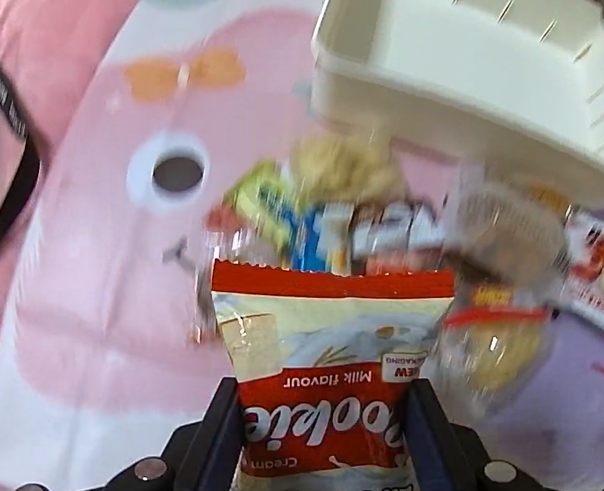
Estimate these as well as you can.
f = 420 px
Q1. How much distance separates the camera from the cookie packet at 333,360, in cm?
A1. approx. 11.2 cm

Q2. Depth to point 278,384, please. Report lengths in cm.
A2. approx. 11.0 cm

Q3. What is the distance between the camera and point 338,254, in cm?
A3. approx. 27.5 cm

Q4. how far between point 510,241 and the cookie packet at 333,360
Report lengths in cm.
A4. approx. 21.0 cm

Q5. Determine the additional camera distance of point 530,460 over point 27,480. Report lengths in cm.
A5. approx. 3.8 cm

Q6. What depth does the camera see point 510,241 at, in cm?
A6. approx. 26.9 cm

Q7. If you measured straight from point 27,480 to point 499,379 with a ruler, what would you get, in cm?
A7. approx. 36.9 cm

